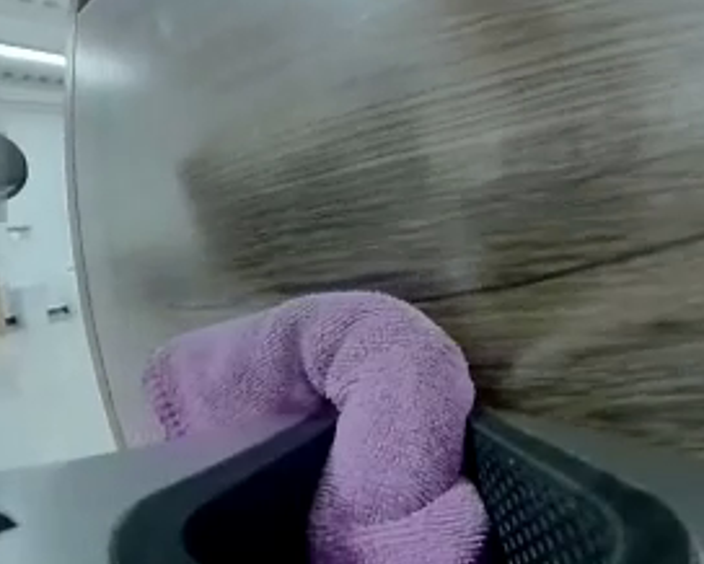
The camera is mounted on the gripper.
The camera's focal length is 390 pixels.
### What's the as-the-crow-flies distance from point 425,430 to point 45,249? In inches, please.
198.6 in

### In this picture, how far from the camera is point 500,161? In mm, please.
91 mm

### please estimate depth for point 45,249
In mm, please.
3813 mm

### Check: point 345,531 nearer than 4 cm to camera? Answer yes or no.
no

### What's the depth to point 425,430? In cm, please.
9.1 cm

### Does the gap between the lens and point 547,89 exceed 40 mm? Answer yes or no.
yes

